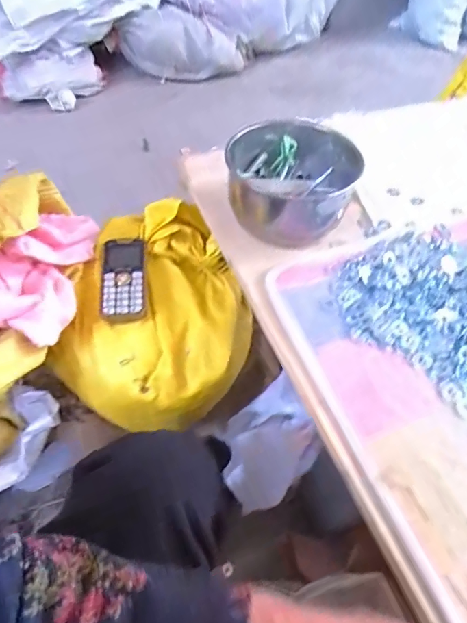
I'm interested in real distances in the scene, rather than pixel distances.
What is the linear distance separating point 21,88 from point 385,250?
62.69 inches

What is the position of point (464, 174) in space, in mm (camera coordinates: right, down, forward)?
(358, -211, 664)

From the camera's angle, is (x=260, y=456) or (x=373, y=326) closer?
(x=373, y=326)

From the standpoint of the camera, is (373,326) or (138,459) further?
(373,326)

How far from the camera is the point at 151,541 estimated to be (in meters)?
0.387

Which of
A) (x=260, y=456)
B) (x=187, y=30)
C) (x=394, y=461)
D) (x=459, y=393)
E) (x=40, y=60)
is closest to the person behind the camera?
(x=394, y=461)

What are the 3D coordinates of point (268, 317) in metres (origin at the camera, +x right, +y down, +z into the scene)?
(0.038, 0.006, 0.474)

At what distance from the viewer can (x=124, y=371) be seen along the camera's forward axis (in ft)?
1.699

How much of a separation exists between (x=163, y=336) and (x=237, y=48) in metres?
1.907

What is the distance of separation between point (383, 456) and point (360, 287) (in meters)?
0.197

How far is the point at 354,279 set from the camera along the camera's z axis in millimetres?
509

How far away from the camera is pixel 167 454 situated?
401 millimetres

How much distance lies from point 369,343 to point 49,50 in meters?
1.748

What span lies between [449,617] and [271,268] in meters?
0.365

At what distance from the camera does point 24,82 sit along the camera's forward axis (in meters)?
1.554

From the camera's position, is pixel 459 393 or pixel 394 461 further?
pixel 459 393

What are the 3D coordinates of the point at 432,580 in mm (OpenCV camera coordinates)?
(150, 203, 323)

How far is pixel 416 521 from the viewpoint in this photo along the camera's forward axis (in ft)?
1.148

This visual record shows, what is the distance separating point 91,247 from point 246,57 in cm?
187.7

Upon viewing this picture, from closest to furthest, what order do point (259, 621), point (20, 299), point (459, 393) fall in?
point (259, 621)
point (459, 393)
point (20, 299)

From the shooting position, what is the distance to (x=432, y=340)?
45.0 centimetres

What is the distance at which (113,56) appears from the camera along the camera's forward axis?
176.4 cm

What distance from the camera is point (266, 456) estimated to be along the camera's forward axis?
2.250 ft
